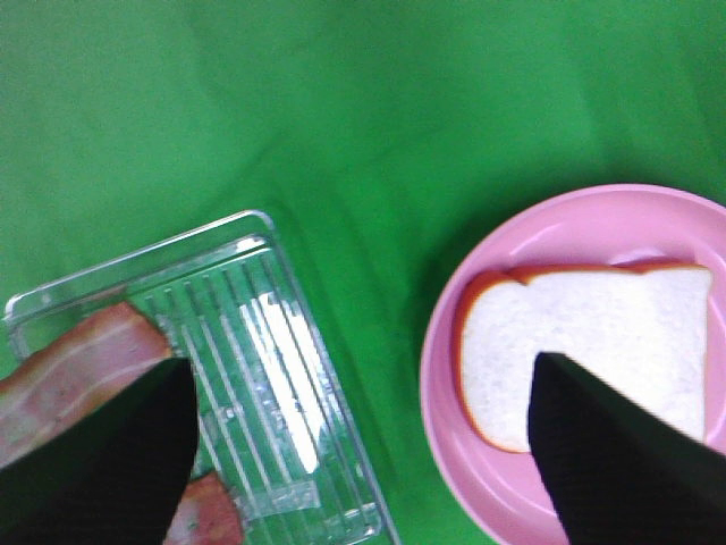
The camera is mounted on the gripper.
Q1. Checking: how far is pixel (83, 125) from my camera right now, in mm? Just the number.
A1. 306

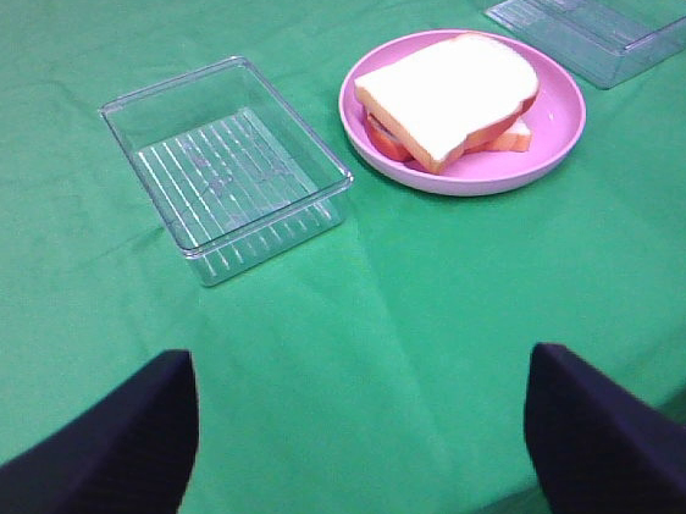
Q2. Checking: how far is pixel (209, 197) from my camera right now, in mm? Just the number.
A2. 495

